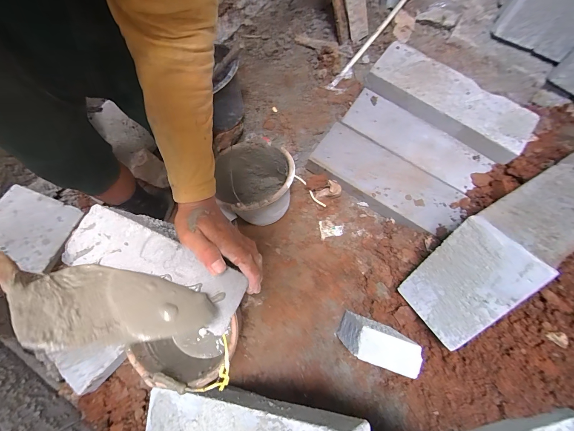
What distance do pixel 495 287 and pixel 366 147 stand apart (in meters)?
0.585

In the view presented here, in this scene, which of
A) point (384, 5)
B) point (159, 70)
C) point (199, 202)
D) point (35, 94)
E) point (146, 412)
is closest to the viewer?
point (159, 70)

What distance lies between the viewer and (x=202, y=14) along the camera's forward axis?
11.08 inches

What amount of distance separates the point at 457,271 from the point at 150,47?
30.88 inches

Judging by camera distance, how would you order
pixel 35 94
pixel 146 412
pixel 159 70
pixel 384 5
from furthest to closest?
pixel 384 5 → pixel 146 412 → pixel 35 94 → pixel 159 70

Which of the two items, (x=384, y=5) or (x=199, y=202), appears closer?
(x=199, y=202)

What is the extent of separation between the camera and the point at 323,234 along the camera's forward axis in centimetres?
95.1

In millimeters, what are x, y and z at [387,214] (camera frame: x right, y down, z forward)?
(348, -4, 950)

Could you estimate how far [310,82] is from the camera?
48.39 inches

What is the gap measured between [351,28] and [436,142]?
0.654 meters

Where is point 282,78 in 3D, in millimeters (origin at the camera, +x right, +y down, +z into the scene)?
(-17, -581, 1168)

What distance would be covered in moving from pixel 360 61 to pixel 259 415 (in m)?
1.374

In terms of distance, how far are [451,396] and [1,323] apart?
131.4 cm

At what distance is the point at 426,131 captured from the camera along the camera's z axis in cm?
104.9

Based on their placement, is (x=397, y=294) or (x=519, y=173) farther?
(x=519, y=173)

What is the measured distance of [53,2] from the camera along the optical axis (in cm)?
37.1

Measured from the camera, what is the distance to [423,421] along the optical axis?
0.762 meters

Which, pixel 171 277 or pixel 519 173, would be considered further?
pixel 519 173

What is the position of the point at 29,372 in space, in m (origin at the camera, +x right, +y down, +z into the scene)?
(-0.728, 0.443, 0.778)

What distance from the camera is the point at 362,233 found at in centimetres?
94.7

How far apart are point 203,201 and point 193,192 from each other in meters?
0.016

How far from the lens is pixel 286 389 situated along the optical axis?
0.772 meters

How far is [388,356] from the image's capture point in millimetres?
641
